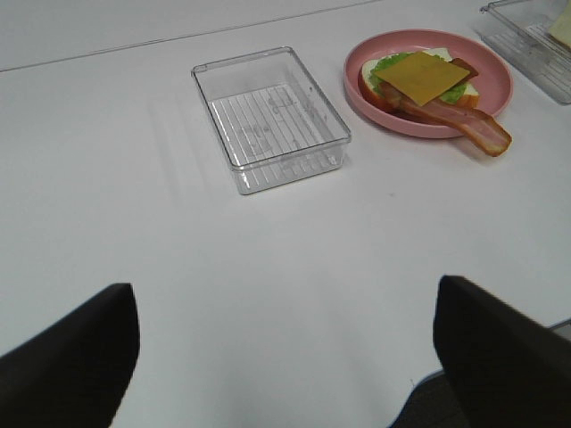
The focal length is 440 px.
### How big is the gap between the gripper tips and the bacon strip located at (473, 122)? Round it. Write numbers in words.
Forty-four centimetres.

